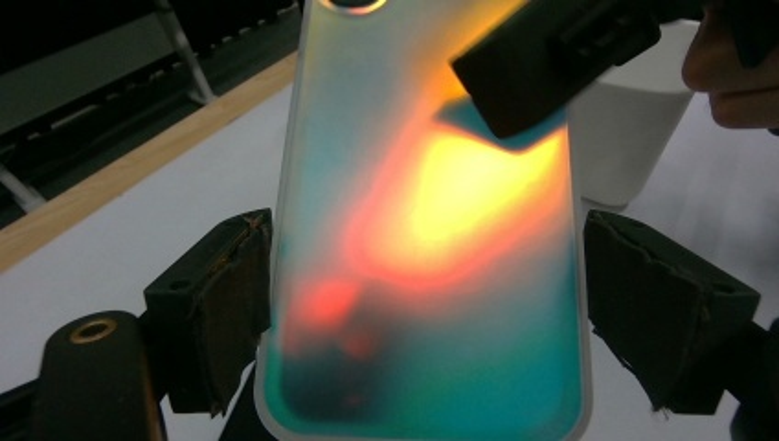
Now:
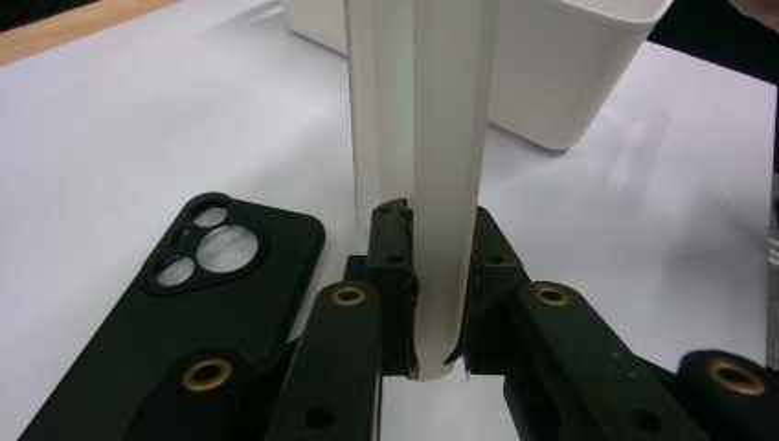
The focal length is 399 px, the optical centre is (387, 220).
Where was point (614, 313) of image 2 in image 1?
hidden
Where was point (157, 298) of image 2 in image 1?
hidden
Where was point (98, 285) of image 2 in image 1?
hidden
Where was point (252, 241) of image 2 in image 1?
hidden
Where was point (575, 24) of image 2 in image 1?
[617, 99]
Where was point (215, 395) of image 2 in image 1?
on the gripper
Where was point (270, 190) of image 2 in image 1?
hidden
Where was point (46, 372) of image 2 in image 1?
out of view
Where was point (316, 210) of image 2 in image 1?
hidden
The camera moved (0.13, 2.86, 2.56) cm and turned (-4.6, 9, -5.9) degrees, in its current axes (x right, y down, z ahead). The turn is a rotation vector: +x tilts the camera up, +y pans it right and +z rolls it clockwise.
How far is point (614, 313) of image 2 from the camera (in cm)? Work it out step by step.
Same point in image 1: hidden, so can't triangulate
Depth by eye ≈ 20.2 cm
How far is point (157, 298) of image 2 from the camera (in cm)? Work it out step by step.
Same point in image 1: hidden, so can't triangulate
Depth by eye ≈ 17.5 cm
